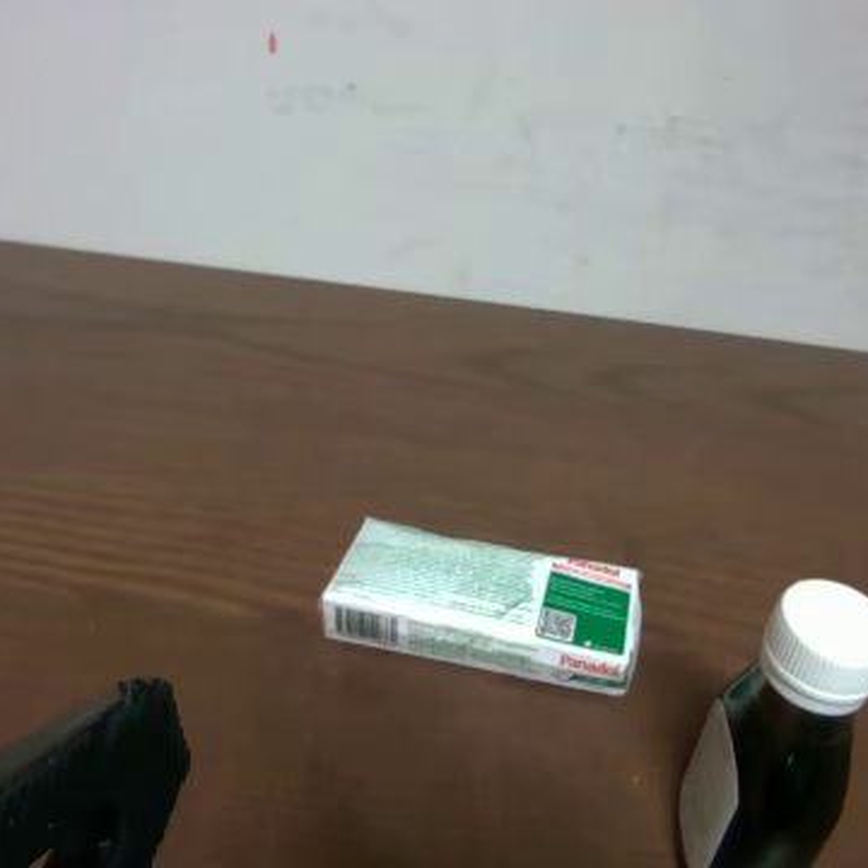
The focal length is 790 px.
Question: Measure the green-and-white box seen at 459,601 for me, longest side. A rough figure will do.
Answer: It comes to about 12 centimetres.

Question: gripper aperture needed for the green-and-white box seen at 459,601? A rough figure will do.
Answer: It measures about 5 centimetres.

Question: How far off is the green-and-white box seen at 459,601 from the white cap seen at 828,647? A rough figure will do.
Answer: About 15 centimetres.

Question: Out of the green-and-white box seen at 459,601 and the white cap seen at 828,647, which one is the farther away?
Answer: The green-and-white box is the more distant one.

